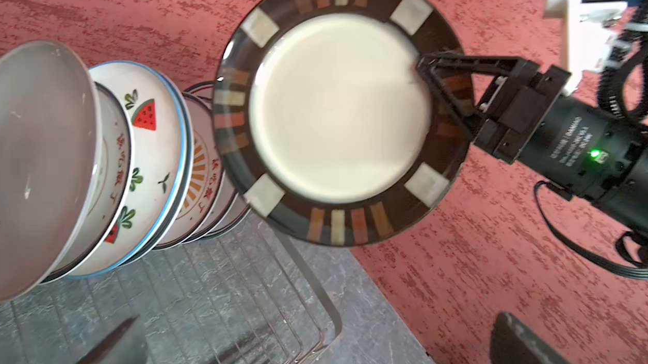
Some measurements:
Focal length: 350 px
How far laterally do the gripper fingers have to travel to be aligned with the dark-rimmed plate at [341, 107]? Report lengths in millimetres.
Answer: The sideways correction needed to align the end effector with the dark-rimmed plate at [341, 107] is 25 mm right.
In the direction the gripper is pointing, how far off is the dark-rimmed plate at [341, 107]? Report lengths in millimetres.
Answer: The forward offset of the dark-rimmed plate at [341, 107] from the gripper's fingertips along the gripper's pointing direction is 227 mm.
